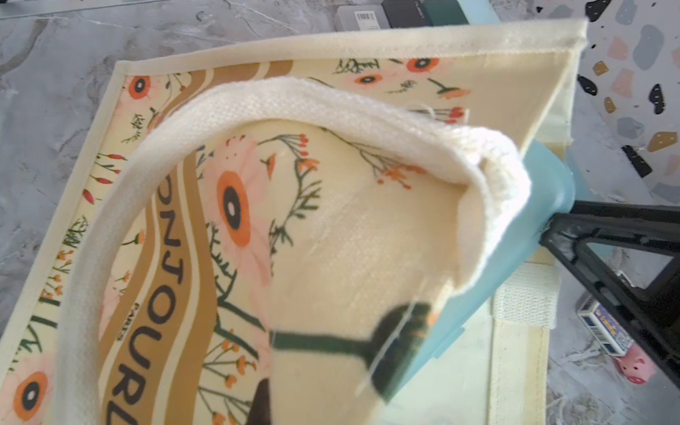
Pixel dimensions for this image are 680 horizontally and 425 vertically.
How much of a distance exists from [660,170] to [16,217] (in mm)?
924

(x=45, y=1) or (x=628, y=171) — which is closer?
(x=45, y=1)

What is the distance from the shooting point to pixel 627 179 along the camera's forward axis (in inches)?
25.41

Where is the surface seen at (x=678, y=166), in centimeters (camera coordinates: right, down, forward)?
(54.1, -7.4, 67.1)

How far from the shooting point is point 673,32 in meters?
0.615

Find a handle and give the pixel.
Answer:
(92, 304)

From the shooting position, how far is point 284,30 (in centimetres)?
47.8

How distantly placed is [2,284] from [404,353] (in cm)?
37.5

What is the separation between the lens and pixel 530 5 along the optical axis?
2.450 feet

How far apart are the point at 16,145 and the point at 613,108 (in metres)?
0.895

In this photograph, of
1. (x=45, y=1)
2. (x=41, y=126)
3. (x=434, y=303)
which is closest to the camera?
(x=434, y=303)

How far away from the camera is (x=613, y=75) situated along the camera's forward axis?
69.0 centimetres

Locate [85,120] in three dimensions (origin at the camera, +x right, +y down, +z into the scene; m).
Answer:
(-0.271, -0.091, 0.347)

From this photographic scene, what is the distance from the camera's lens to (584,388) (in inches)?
19.02

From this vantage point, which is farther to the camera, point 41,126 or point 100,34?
point 100,34

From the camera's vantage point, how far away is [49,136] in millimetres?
330

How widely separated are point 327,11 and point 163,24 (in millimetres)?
231

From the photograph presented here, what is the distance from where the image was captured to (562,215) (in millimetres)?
180
